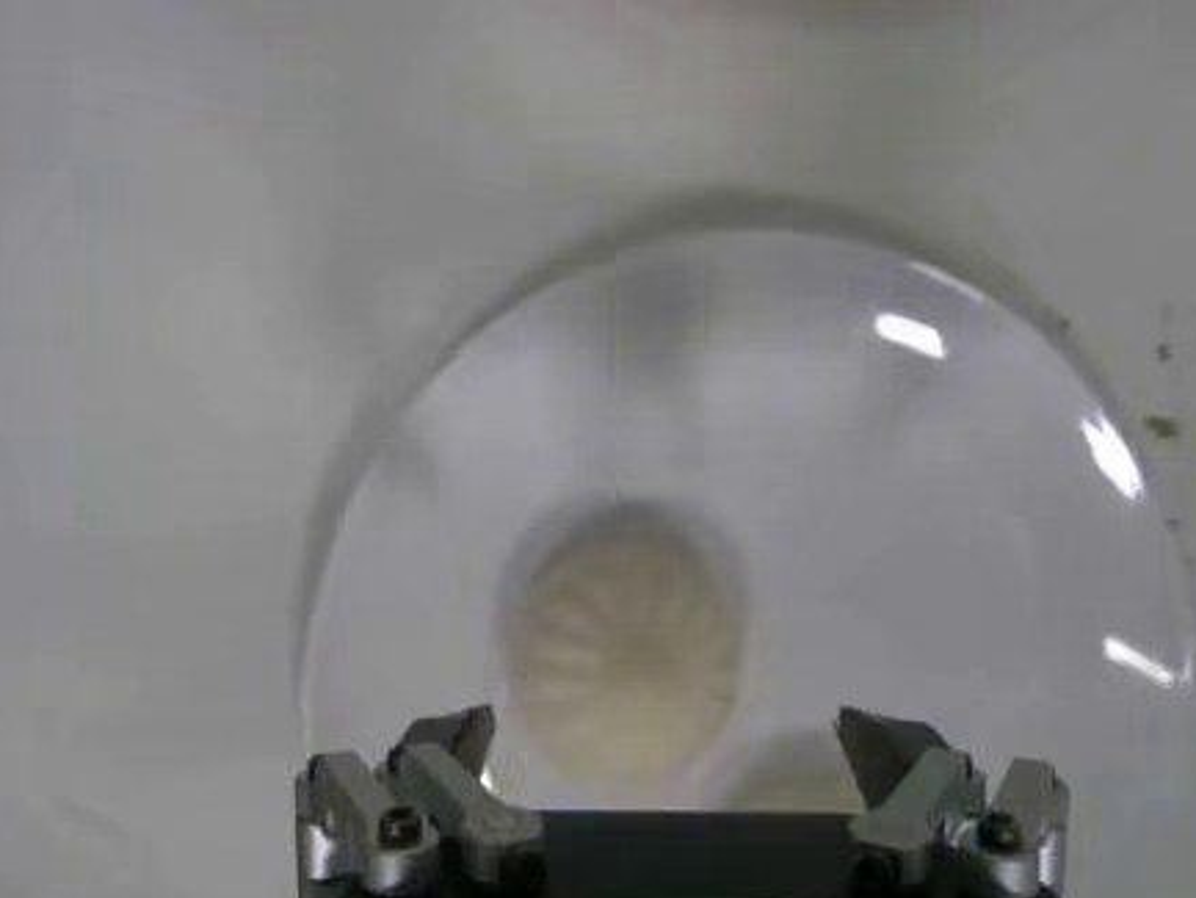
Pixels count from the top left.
> Please report the distance between the lens and the pleated baozi at column 622, row 645. I need it in millimeters. Tell me briefly.
The pleated baozi at column 622, row 645 has a depth from the camera of 318 mm.
> How far should the jaws open to grab the pleated baozi at column 622, row 645 (millimeters)? Tell me briefly.
The pleated baozi at column 622, row 645 is roughly 81 mm across.
